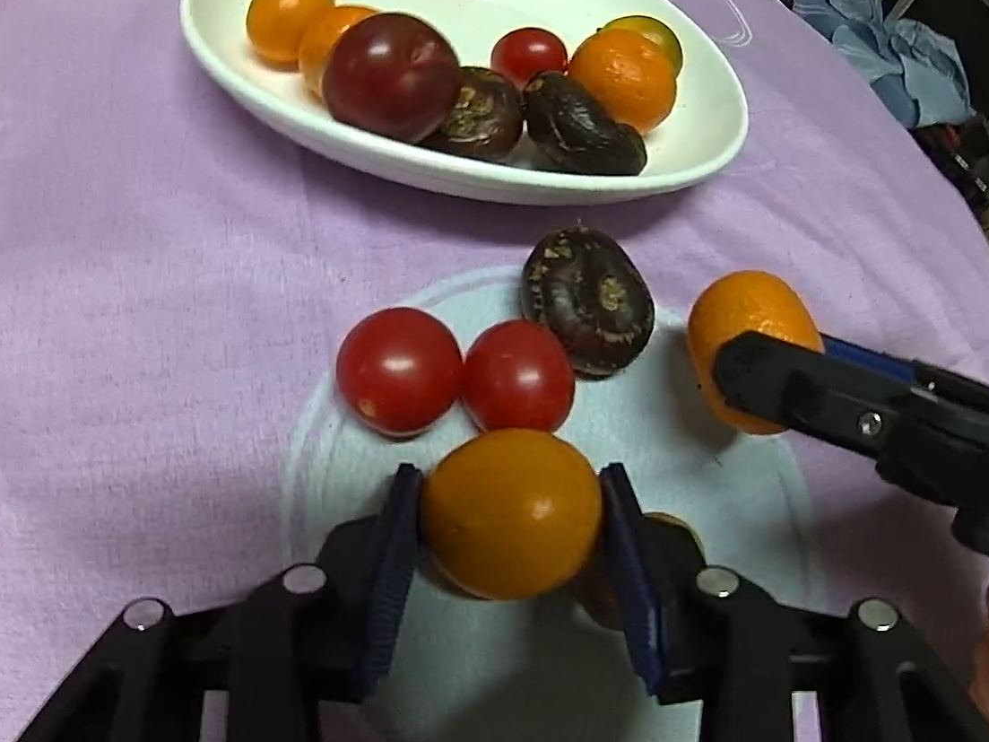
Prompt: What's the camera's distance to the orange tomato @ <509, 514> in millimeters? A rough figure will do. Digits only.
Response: 100

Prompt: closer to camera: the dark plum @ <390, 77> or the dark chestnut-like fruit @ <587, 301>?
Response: dark plum

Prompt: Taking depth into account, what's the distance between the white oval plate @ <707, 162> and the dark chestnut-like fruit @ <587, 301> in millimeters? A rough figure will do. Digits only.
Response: 75

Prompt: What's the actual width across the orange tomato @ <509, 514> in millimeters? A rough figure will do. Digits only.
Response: 37

